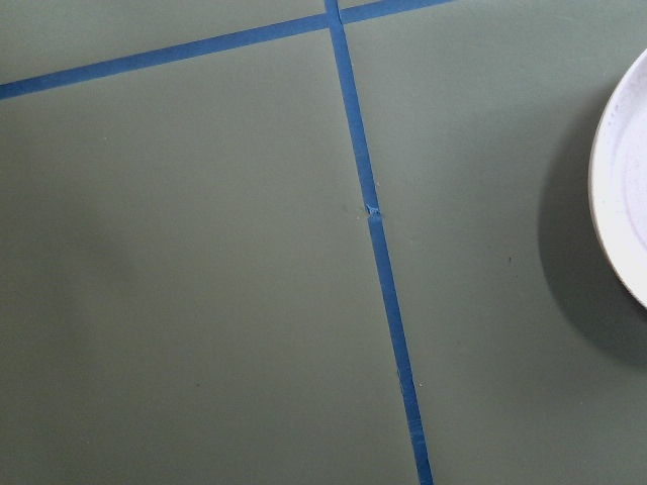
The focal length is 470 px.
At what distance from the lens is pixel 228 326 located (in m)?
0.340

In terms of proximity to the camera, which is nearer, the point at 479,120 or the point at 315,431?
the point at 479,120

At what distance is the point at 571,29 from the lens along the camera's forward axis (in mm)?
319

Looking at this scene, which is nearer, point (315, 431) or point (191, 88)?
point (191, 88)

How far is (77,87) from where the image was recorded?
32.5cm

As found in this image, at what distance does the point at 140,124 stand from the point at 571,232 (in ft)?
1.023

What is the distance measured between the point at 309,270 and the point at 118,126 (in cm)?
16.7

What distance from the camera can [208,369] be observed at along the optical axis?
343 mm

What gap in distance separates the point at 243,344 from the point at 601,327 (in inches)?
10.16

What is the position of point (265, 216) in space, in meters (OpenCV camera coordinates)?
(-0.041, -0.020, 0.332)

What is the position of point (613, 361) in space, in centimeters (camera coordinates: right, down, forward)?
(20.9, 8.4, 33.9)

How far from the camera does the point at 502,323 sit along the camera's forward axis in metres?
0.338

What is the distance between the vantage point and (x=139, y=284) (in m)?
0.337

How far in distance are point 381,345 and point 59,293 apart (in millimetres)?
235

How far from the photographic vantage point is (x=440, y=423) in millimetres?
345

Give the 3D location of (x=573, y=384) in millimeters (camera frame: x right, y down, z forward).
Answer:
(181, 101, 341)

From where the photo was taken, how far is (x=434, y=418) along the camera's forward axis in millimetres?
344

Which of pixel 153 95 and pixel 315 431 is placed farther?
pixel 315 431

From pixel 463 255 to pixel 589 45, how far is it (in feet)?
0.545

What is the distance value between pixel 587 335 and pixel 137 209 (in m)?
0.334

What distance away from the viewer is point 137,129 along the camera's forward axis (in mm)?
327
